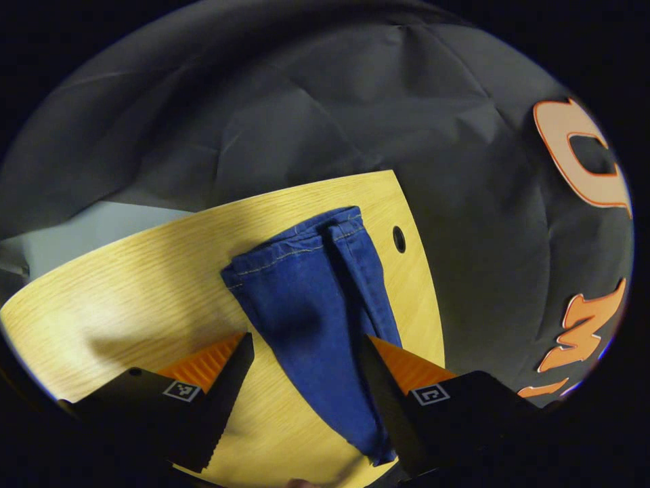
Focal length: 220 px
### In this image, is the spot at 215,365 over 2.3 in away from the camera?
Yes.

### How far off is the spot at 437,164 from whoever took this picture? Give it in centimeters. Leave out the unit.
43.7

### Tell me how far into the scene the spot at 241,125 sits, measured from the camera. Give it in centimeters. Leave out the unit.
47.5

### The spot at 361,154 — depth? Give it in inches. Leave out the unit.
21.2

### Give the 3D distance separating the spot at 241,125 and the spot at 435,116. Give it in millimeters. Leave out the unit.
494

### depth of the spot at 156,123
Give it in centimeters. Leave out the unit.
27.7

